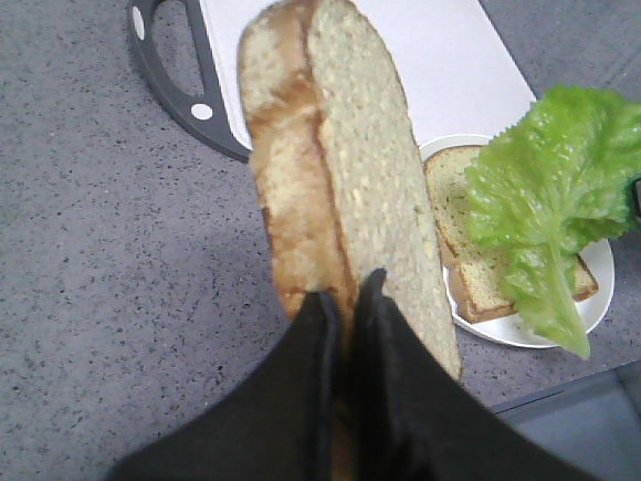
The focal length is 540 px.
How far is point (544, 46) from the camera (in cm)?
60.3
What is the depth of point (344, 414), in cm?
11.5
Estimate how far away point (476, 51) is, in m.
0.548
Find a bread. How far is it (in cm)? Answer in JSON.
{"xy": [475, 268], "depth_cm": 38.0}
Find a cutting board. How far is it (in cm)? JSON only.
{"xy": [465, 85], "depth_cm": 51.3}
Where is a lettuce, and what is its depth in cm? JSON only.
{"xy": [550, 179], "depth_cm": 35.2}
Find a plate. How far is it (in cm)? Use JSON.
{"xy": [506, 331], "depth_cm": 37.9}
